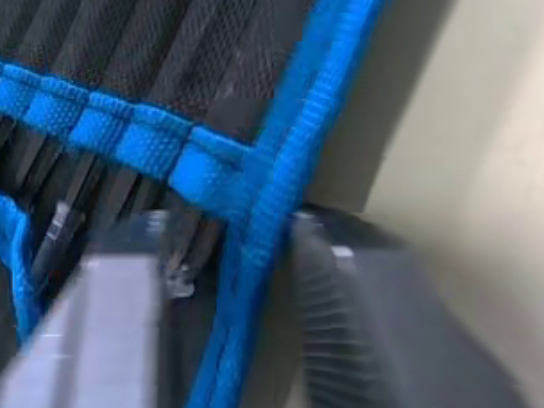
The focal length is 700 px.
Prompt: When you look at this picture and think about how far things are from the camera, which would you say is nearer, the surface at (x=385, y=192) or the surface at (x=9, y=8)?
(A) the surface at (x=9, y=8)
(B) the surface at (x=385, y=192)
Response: (B) the surface at (x=385, y=192)

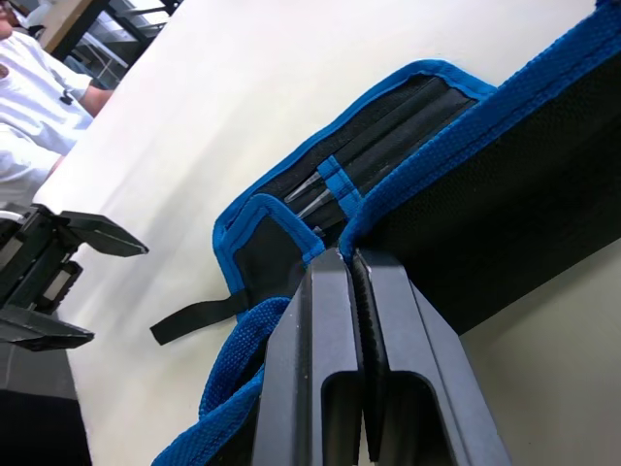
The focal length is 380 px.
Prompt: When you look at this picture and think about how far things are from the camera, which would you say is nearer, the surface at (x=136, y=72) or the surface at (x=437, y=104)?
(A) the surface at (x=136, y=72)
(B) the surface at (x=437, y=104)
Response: (B) the surface at (x=437, y=104)

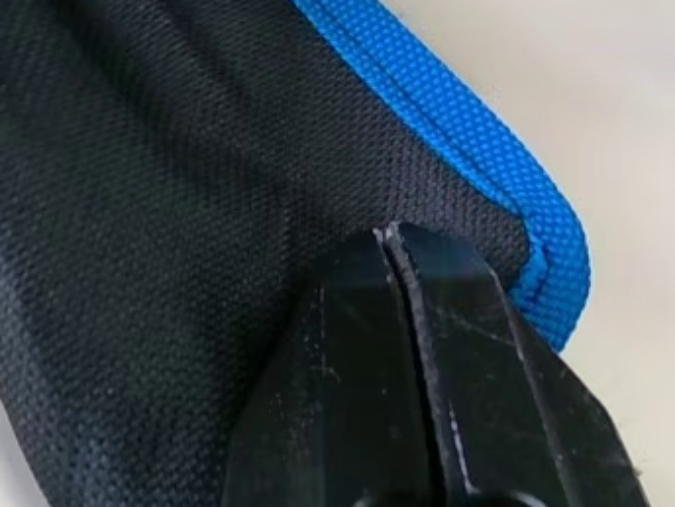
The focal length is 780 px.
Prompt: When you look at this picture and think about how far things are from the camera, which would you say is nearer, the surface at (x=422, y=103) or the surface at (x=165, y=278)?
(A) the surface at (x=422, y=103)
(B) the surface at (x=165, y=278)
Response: (B) the surface at (x=165, y=278)

